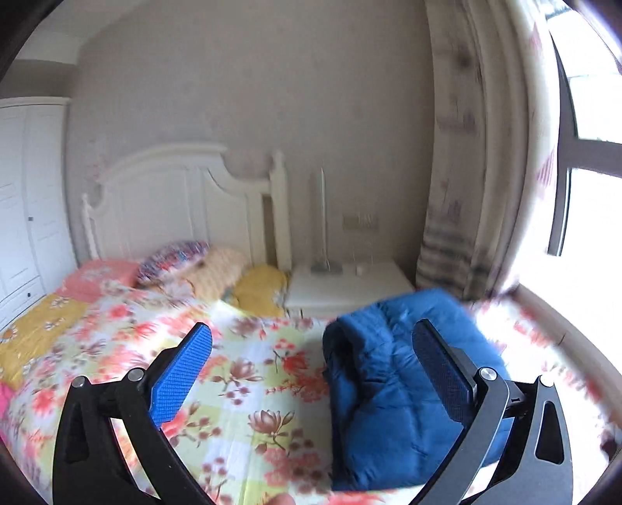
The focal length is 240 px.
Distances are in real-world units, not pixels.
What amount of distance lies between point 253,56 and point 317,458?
1.48 metres

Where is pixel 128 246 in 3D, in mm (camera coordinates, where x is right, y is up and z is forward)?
(-1173, 62, 1201)

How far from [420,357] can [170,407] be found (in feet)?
0.35

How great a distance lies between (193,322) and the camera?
0.45 metres

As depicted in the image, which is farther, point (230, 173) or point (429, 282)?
point (230, 173)

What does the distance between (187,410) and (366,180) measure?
1.11 m

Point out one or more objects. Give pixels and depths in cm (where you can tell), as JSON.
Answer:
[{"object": "bright window", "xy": [590, 194]}, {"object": "white wardrobe", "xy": [22, 201]}, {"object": "floral bedspread", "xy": [249, 391], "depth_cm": 32.3}, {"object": "curtain", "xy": [458, 175], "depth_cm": 75.9}, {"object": "white nightstand", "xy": [350, 283], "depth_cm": 98.3}, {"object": "blue puffer jacket", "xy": [385, 396], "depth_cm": 20.5}]

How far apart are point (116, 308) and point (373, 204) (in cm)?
110.2

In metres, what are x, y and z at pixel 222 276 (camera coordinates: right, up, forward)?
(-0.366, -0.082, 0.932)

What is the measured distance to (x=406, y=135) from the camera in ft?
3.29

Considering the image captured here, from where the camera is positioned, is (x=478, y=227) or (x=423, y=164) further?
(x=423, y=164)

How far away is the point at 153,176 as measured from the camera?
1.06 m

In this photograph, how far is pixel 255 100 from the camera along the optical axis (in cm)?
97.7

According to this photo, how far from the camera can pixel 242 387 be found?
33.0cm

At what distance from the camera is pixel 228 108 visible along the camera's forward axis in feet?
3.25

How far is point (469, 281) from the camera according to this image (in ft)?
2.33

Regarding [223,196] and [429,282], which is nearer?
[429,282]

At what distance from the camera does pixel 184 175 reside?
1061mm
